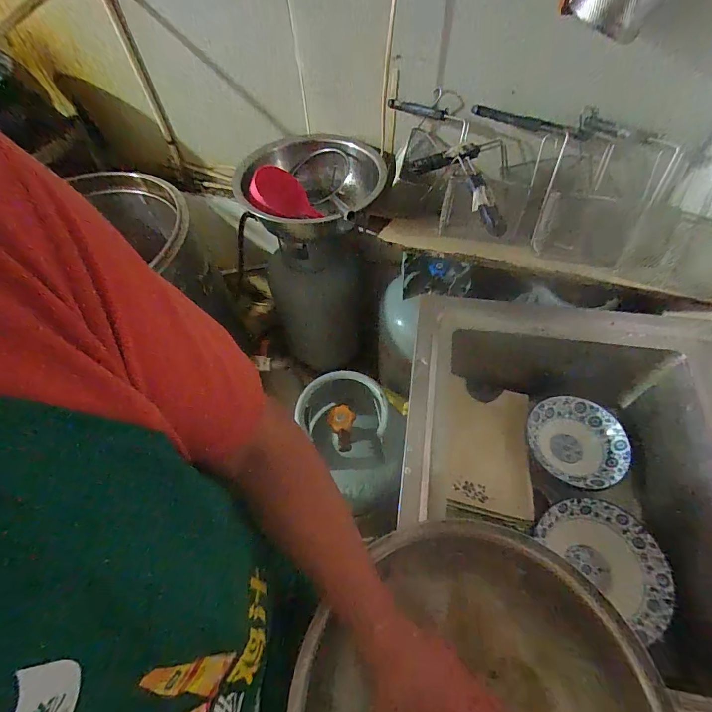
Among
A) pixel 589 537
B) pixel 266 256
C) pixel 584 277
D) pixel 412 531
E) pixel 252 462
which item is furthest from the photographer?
pixel 266 256

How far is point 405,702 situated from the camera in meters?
0.349

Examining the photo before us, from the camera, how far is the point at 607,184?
98.2 cm

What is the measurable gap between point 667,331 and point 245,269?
4.749 ft

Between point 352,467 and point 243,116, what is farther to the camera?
point 243,116

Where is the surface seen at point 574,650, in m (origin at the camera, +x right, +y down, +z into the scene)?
(0.256, 0.344, 0.453)

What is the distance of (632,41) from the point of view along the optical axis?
0.756 metres

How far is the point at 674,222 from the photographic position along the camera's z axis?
3.067 feet

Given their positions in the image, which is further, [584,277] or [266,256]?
[266,256]

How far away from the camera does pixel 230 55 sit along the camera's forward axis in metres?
1.033

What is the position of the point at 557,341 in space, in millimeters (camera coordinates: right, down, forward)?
(391, -29, 754)

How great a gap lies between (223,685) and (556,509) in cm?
65.4

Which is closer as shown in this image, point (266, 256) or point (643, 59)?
point (643, 59)

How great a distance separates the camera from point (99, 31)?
1106 millimetres

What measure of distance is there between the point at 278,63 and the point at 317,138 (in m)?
0.201

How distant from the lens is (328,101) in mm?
1017

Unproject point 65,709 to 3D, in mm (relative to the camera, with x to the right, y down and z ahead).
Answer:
(-130, 158, 173)

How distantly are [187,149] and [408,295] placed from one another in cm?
96.1

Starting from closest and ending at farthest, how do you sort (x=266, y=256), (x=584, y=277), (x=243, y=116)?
(x=584, y=277), (x=243, y=116), (x=266, y=256)

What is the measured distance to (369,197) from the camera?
1104 millimetres

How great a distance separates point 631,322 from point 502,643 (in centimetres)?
60.9

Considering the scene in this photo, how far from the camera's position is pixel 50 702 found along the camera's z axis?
164 mm

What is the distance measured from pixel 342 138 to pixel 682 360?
0.974 m
